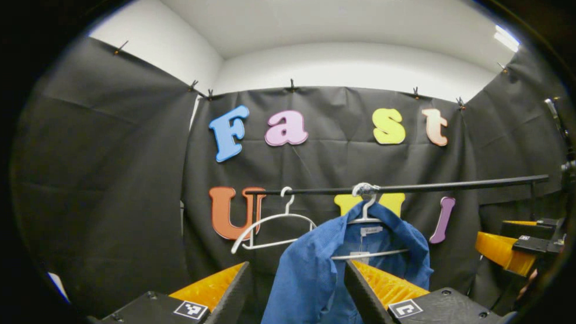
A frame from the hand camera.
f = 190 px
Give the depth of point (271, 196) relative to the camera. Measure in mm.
863
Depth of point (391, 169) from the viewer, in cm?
79.9
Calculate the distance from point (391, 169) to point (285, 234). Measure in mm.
619
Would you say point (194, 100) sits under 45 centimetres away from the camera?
no
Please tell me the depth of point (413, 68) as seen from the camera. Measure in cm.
155.1
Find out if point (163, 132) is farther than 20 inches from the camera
yes
